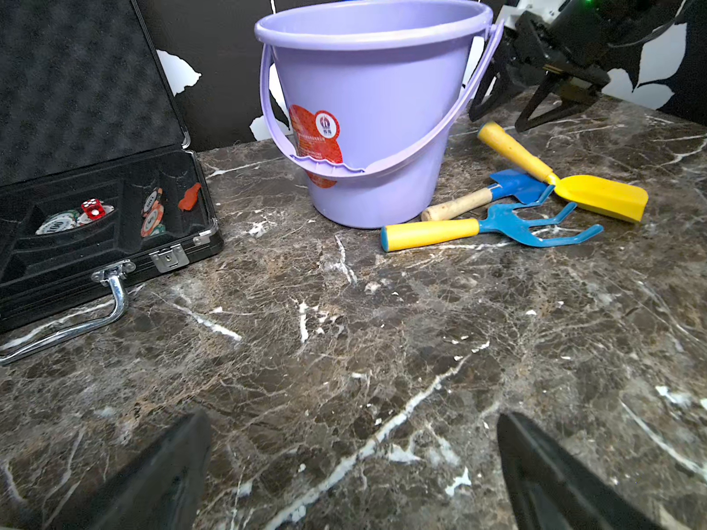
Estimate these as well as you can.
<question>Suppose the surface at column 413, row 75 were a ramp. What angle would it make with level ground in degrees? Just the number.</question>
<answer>82</answer>
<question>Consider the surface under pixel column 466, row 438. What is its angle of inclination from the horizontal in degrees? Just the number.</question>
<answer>0</answer>
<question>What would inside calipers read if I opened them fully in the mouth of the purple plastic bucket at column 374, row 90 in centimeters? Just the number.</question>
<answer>19.0</answer>
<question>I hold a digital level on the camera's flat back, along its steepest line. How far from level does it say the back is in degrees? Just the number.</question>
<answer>45</answer>
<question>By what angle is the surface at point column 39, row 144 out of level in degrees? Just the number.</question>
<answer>76</answer>
